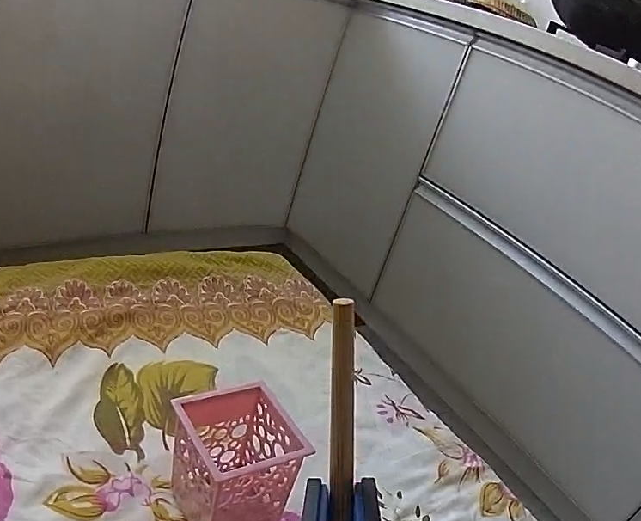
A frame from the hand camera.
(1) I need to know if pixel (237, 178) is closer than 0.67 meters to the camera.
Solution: no
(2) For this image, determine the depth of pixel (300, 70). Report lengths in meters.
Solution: 1.23 meters
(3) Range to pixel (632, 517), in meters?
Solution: 0.70 meters
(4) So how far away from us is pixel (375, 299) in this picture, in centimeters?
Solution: 121 centimeters
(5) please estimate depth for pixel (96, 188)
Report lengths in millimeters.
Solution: 1096 millimeters
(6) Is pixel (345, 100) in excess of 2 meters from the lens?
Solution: no
